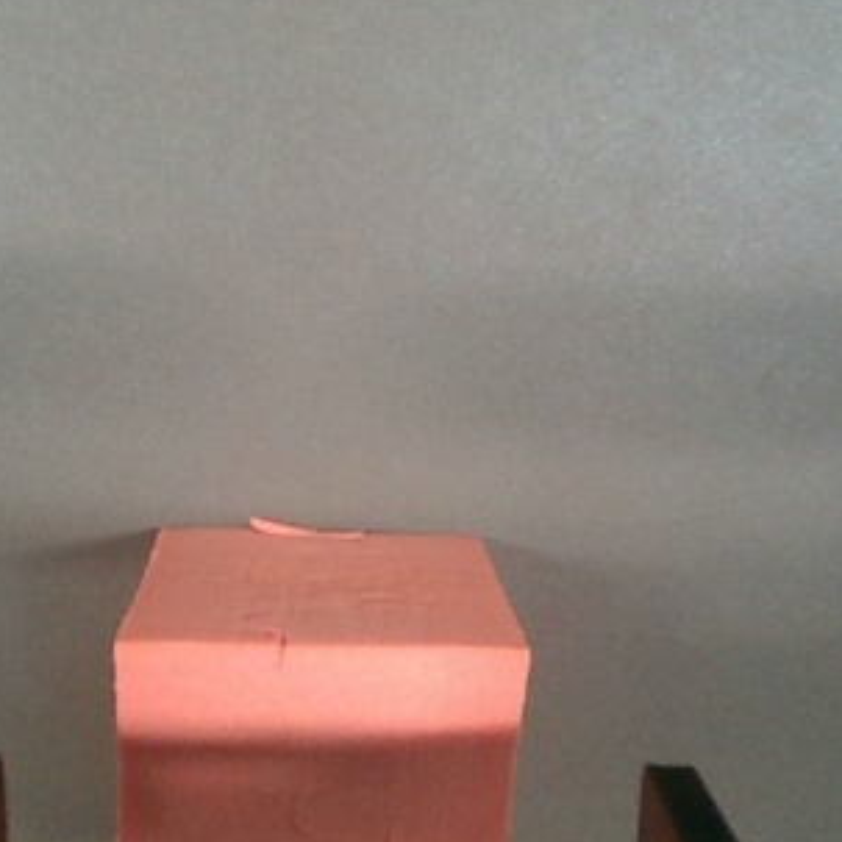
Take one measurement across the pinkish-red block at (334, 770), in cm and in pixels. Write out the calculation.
True size ≈ 5.6 cm
Opposite edges: (120, 764), (511, 776)
Size in pixels = √((511 - 120)² + (776 - 764)²) = 391 px
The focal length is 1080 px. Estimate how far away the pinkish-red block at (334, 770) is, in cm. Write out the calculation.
Distance from the camera = focal length · true size / size in pixels = 1080 · 5.6 / 391 = 15.5 cm
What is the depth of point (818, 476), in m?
0.215
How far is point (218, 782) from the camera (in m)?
0.154
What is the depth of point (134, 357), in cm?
20.1
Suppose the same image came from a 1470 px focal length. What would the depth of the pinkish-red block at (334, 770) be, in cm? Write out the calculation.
Distance from the camera = focal length · true size / size in pixels = 1470 · 5.6 / 391 = 21.1 cm
